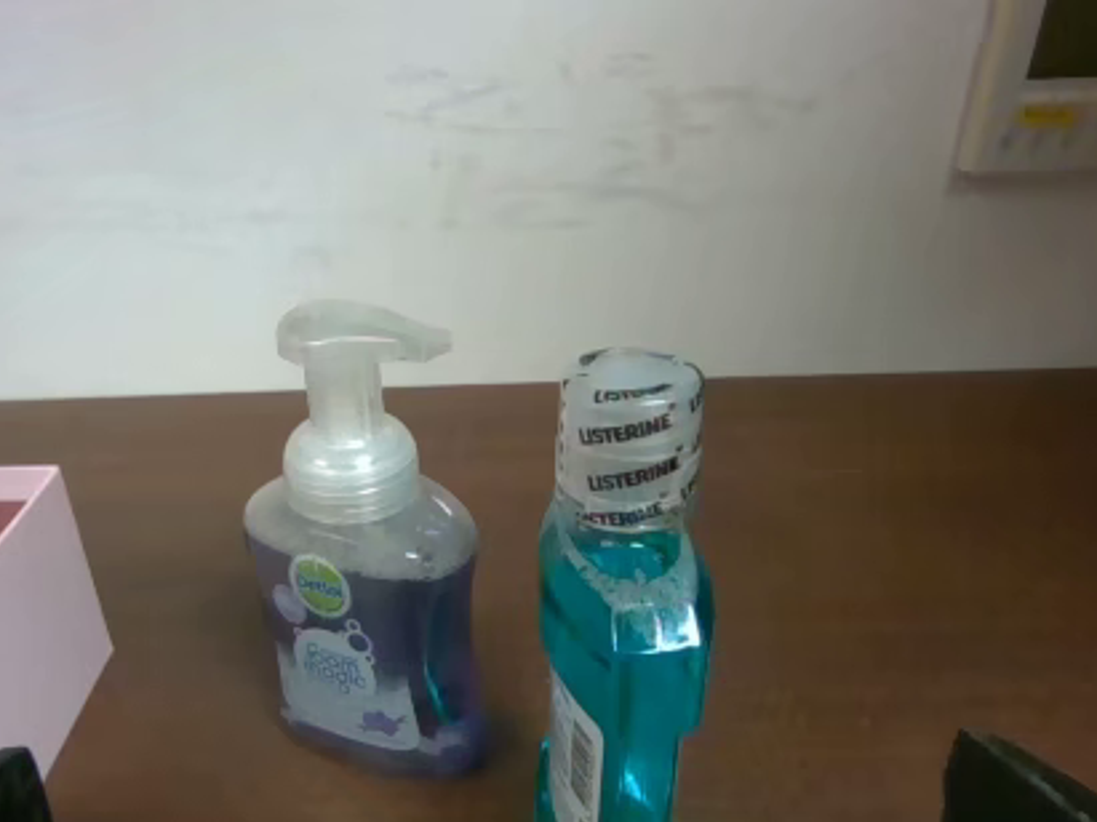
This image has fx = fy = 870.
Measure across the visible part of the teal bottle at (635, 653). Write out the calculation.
Actual span ≈ 3.9 cm
Edges: (548, 652), (709, 655)
Span in the image = √((709 − 548)² + (655 − 652)²) = 161 px
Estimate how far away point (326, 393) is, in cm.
25.3
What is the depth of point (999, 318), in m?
0.597
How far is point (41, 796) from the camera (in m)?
0.095
